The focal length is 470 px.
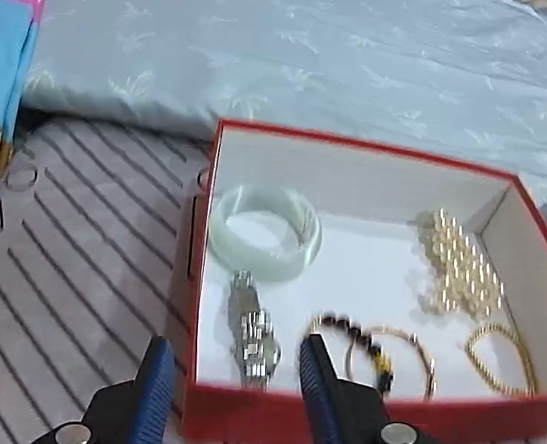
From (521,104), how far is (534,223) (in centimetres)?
30.6

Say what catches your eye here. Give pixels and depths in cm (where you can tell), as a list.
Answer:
- folded light blue quilt (310, 36): 48.5 cm
- dark bead bracelet (347, 338)
- silver watch (254, 332): 24.6 cm
- pearl necklace (456, 264)
- pale green bangle (267, 229)

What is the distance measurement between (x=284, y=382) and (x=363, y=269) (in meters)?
0.10

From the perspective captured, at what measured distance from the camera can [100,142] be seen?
339mm

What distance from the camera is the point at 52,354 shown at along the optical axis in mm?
211

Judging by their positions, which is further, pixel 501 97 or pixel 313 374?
pixel 501 97

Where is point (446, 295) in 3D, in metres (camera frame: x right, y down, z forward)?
(0.114, 0.047, 0.286)

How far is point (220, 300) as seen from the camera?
0.26m

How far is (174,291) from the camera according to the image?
25.9 centimetres

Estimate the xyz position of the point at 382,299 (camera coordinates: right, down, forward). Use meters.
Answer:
(0.071, 0.049, 0.291)

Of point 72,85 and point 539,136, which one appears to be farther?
point 539,136

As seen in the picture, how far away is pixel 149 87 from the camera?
1.116 feet

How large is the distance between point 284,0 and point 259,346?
481 mm

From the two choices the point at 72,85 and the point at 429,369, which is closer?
the point at 429,369

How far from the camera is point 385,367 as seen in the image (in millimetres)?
249

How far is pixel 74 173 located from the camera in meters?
0.31

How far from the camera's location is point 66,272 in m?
0.25

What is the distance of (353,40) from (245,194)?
304 mm
